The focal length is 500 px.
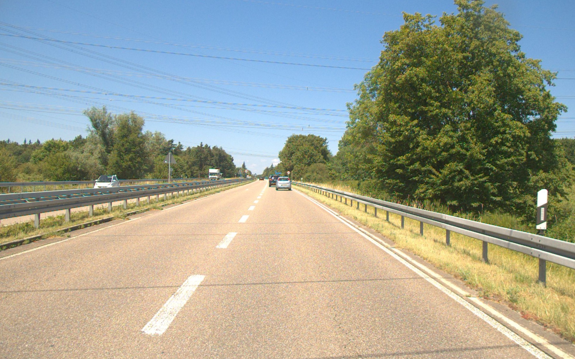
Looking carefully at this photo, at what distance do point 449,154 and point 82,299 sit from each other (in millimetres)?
20649

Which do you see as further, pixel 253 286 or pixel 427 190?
pixel 427 190

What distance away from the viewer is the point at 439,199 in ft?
77.1

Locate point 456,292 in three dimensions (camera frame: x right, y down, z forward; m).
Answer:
(2.27, 1.45, 6.64)

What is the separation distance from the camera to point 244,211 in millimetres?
21608

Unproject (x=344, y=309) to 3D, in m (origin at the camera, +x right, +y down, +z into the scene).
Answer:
(0.67, 1.45, 5.82)

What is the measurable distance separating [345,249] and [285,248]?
129 centimetres

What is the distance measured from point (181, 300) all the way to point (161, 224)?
9.74m

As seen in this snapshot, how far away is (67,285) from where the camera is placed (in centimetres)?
691

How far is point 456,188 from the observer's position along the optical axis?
2388cm

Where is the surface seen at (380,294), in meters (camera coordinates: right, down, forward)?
(1.23, 1.45, 6.55)

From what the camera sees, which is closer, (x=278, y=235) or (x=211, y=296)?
(x=211, y=296)

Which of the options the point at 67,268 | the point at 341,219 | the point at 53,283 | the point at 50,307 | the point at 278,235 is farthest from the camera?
the point at 341,219

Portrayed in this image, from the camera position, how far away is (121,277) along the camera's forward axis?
7636mm

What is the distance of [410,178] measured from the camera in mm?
27090

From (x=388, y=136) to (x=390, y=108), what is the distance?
153 cm

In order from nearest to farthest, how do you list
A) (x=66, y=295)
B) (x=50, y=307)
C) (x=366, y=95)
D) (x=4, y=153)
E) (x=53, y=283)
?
(x=50, y=307)
(x=66, y=295)
(x=53, y=283)
(x=366, y=95)
(x=4, y=153)

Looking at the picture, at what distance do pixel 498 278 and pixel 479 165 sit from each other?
54.9 feet

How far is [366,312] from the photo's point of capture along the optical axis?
5.61m

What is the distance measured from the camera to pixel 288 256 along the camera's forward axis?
31.4ft

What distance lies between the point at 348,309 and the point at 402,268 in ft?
9.07

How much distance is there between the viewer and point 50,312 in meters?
5.61

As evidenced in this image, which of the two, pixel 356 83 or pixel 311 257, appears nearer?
pixel 311 257
